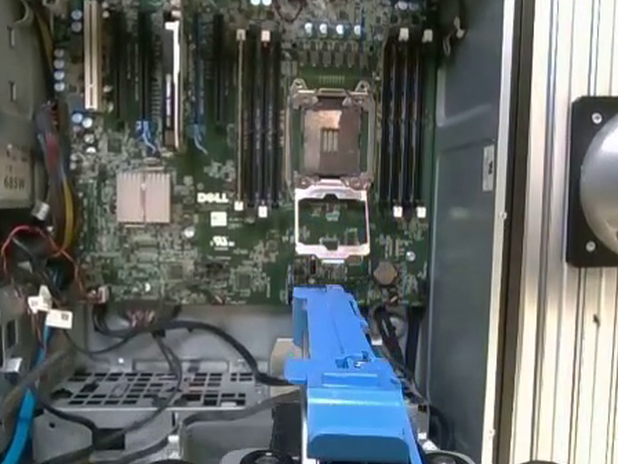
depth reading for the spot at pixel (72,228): 40.2 cm.
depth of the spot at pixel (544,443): 54.4 cm.
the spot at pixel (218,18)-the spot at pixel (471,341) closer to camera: The spot at pixel (471,341).
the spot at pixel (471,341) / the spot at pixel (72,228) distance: 30.2 cm.
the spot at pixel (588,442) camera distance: 54.7 cm.
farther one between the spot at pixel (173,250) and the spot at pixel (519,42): The spot at pixel (173,250).
